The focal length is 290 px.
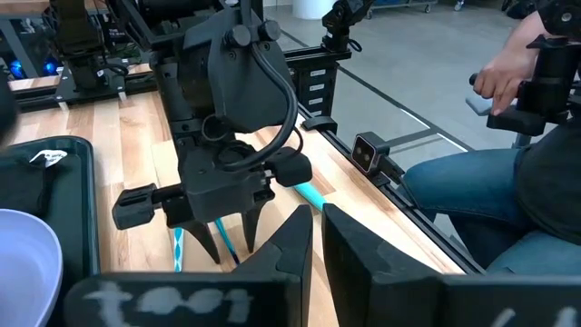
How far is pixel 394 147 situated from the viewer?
210.4 centimetres

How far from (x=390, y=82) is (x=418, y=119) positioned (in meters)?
0.78

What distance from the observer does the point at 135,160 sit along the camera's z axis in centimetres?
45.9

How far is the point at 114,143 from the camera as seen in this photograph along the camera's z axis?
19.46 inches

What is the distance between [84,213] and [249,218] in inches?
8.47

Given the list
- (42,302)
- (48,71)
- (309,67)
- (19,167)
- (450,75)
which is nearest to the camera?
(42,302)

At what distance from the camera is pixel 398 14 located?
531.6cm

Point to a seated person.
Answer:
(517, 183)

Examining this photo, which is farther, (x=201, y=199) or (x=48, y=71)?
(x=48, y=71)

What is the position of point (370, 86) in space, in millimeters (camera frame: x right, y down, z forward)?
(776, -790, 2907)

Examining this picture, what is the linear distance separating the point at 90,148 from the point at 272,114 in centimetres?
37.9

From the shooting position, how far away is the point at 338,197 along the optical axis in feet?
1.32

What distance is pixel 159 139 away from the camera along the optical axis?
50.4cm

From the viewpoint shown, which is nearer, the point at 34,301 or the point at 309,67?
the point at 34,301

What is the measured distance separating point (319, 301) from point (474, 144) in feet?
7.53

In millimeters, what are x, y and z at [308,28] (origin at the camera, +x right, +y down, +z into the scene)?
(225, -1955, 4155)

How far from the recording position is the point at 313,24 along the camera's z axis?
14.271 ft

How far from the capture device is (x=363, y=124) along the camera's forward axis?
2.34 metres
